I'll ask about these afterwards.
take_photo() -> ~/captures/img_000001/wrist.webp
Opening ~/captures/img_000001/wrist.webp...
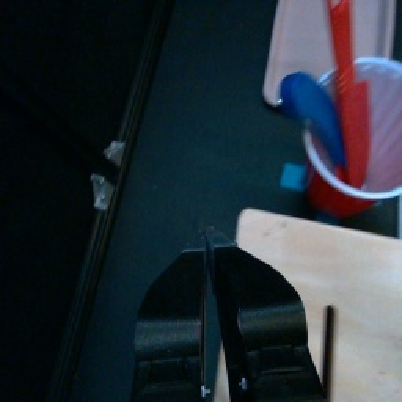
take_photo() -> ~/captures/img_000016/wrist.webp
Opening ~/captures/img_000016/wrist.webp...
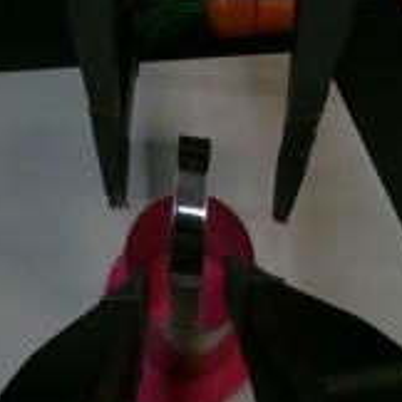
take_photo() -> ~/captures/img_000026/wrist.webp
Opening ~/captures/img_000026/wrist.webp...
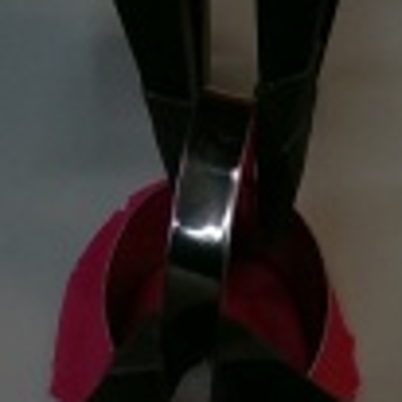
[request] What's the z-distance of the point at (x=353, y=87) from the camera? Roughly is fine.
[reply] approximately 20 centimetres
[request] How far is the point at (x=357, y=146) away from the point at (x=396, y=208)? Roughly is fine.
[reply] approximately 2 centimetres
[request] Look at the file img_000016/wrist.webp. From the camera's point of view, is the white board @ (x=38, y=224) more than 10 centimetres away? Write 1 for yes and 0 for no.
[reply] 1
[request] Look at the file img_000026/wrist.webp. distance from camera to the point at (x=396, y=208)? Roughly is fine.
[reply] approximately 18 centimetres
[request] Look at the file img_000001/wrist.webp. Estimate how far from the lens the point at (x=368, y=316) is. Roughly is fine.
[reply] approximately 18 centimetres
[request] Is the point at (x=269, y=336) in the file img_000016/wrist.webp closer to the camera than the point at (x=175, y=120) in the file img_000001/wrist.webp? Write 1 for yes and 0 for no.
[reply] 1
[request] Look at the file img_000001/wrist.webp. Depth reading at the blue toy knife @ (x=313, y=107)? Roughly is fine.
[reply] approximately 20 centimetres
